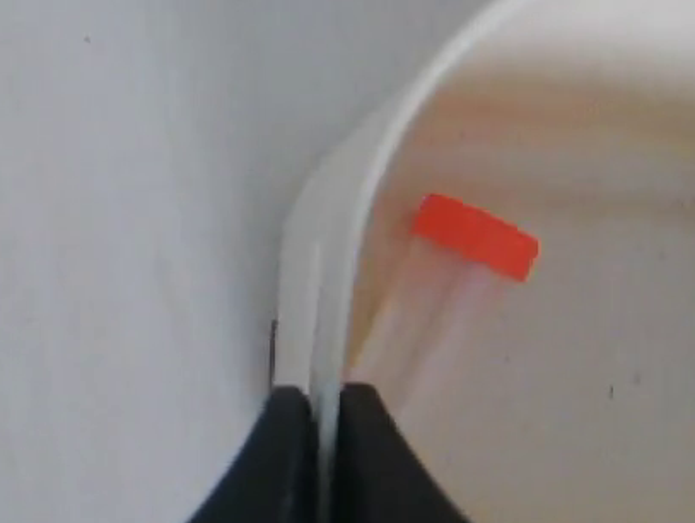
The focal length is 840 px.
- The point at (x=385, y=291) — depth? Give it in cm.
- Roughly 22.2 cm
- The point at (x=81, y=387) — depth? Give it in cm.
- Roughly 23.6 cm
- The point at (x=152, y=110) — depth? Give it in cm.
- Roughly 23.6 cm
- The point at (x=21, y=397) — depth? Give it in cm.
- Roughly 23.2 cm
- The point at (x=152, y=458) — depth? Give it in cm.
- Roughly 24.2 cm
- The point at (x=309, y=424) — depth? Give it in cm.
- Roughly 10.3 cm
